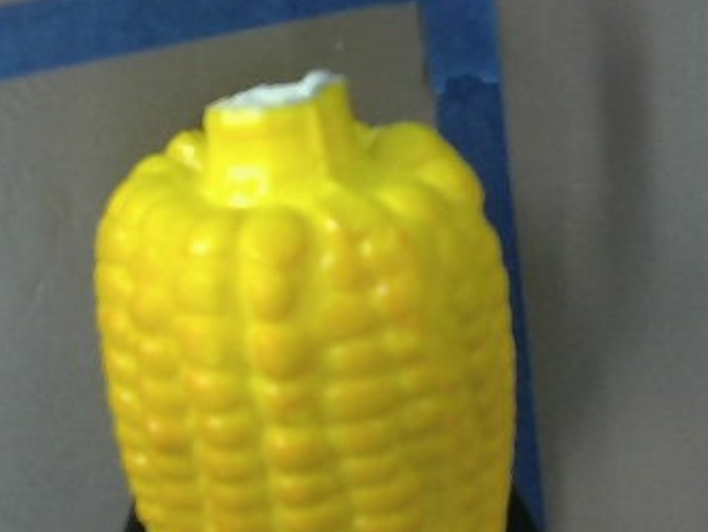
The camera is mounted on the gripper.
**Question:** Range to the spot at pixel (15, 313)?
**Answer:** Around 5.6 in.

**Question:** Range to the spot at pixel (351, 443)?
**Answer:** Around 4.5 in.

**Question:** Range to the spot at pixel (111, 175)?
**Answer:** Around 5.4 in.

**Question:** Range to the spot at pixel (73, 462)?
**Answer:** Around 6.1 in.

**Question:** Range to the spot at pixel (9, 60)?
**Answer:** Around 5.1 in.

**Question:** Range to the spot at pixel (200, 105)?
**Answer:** Around 5.3 in.

